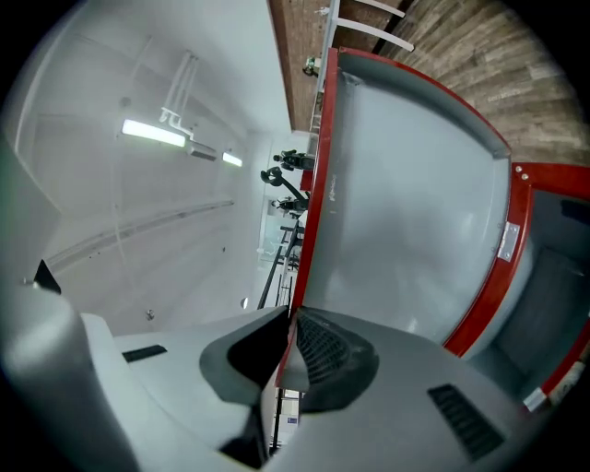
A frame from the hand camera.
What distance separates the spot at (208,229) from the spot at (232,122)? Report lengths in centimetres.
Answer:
Just about 342.7 centimetres.
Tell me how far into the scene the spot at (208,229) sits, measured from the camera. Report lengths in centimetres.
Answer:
About 411.9 centimetres.
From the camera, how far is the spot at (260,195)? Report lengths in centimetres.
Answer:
Close to 526.5 centimetres.
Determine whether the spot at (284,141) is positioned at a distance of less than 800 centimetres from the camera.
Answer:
Yes.
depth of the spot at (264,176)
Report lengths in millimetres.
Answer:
I'd estimate 1116 millimetres.
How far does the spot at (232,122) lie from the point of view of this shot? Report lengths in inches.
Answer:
Roughly 128.6 inches.
